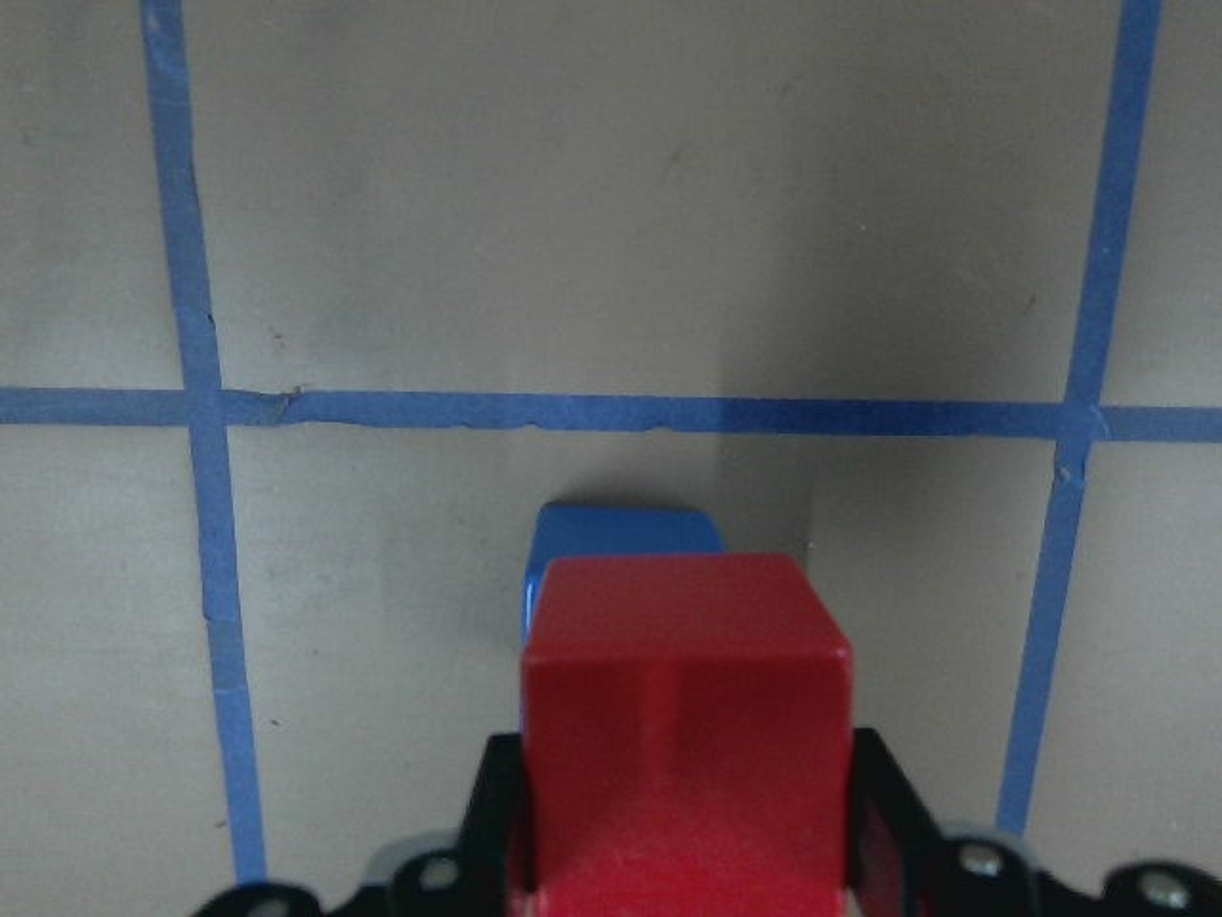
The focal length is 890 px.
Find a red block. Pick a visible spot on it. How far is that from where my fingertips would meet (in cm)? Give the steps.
Where the fingertips would meet: at (680, 778), depth ≈ 16.0 cm
Red block: at (690, 679), depth ≈ 13.1 cm
Forward = object depth − fingertip depth = 13.1 − 16.0 = -2.9 cm
Right of the fingertips ≈ -0.1 cm
Down from the fingertips ≈ -2.5 cm
Total distance = √(forward² + right² + down²) = √((-2.9)² + (-0.1)² + (-2.5)²) = 3.8 cm
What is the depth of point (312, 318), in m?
0.232
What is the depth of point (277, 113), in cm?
21.8
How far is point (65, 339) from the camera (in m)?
0.232
